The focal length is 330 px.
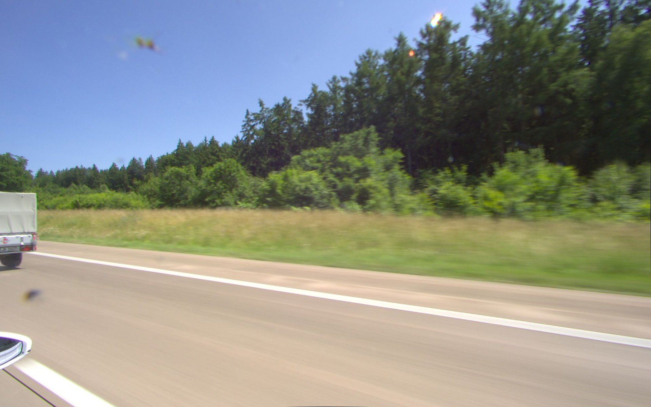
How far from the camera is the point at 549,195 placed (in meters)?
21.4

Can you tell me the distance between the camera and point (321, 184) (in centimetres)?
3237

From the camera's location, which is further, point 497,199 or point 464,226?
point 497,199

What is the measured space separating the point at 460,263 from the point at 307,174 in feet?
78.3

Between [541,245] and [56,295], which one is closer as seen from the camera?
[56,295]

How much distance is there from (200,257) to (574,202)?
91.7 feet

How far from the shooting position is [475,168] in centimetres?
4344

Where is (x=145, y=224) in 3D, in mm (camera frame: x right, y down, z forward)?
(-11846, 934, 21917)

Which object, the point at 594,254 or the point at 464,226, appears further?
the point at 464,226

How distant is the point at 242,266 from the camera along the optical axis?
935 cm

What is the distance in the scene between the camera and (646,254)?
332 inches

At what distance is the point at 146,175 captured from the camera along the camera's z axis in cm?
7792

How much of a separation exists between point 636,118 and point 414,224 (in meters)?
34.6

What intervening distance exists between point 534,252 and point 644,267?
236 cm

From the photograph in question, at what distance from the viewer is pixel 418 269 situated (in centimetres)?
840

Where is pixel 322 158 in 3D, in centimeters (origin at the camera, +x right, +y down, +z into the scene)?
(-38, -557, 3796)

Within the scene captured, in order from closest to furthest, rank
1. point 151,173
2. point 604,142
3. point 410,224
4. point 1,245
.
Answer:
point 1,245 < point 410,224 < point 604,142 < point 151,173

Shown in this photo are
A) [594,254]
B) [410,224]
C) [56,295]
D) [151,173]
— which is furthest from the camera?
[151,173]

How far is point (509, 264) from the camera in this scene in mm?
9118

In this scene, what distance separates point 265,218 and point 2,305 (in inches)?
427

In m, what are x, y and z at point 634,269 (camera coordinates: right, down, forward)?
(7.19, 1.34, 7.77)

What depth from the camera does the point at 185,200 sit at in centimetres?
5913

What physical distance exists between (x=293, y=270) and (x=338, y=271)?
3.89 ft
